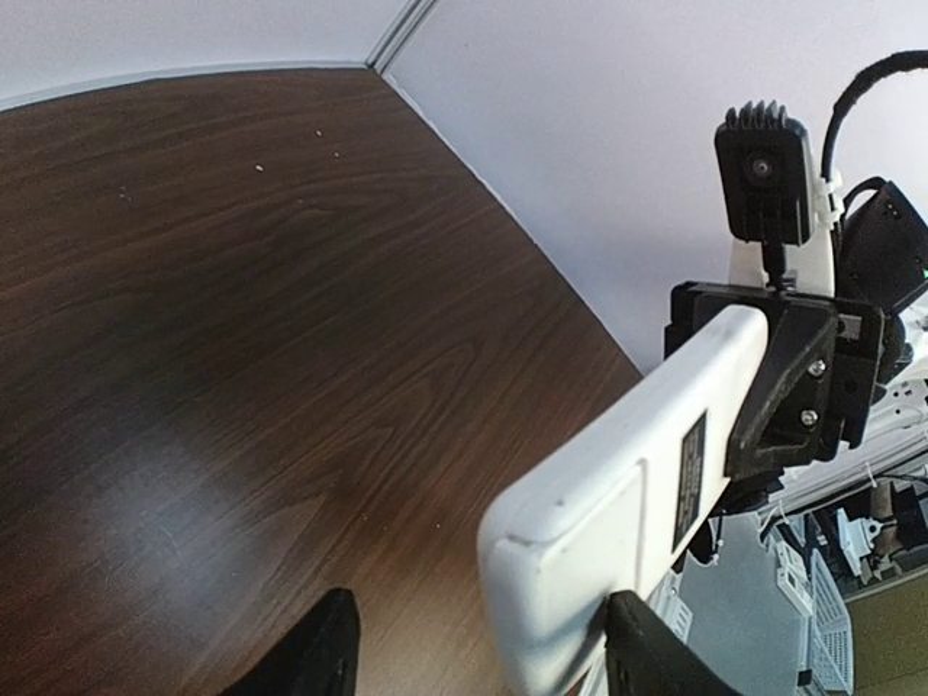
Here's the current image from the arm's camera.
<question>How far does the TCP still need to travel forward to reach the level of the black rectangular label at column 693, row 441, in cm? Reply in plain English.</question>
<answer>Ignoring sideways offset, the black rectangular label at column 693, row 441 is ahead of the fingertips along the approach axis by 2.7 cm.</answer>
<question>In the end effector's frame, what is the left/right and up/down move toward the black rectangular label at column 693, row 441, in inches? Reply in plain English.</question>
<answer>The sideways and vertical offset from the gripper's axis to the black rectangular label at column 693, row 441 is 2.0 in right and 1.0 in up.</answer>
